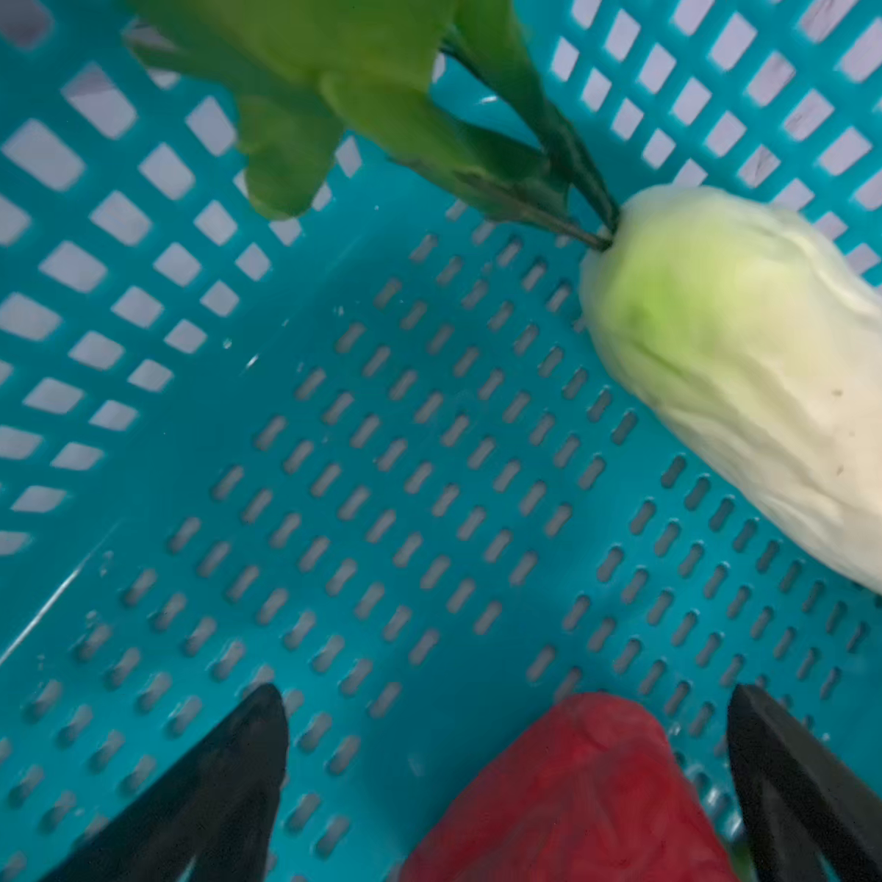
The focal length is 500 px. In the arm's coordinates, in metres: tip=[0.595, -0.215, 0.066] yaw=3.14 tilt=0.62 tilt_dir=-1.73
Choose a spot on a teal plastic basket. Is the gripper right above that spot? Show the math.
Teal plastic basket: pixel (48, 398)
Going straight down, the gripper lands at: (493, 664)
Offset right in the picture: about -0.085 m
Offset up in the picture: about 0.057 m
Picture right, in the arm's axes = (cos(yaw), sin(yaw)) = (cos(3.14), sin(3.14)) = (-1.000, 0.002)
Picture up, in the arm's axes = (-sin(yaw), cos(yaw)) = (-0.002, -1.000)
Move = offset right * picture right + offset up * picture up = -0.085 * (-1.000, 0.002) + 0.057 * (-0.002, -1.000) = (0.085, -0.057) m
Target = tip + move = (0.595, -0.215) + (0.085, -0.057) = (0.680, -0.272) m
Distance to move = sqrt(0.085^2 + (-0.057)^2) = 0.102 m
Lined up (within 0.02 m)? 0.102 >= 0.02, so no
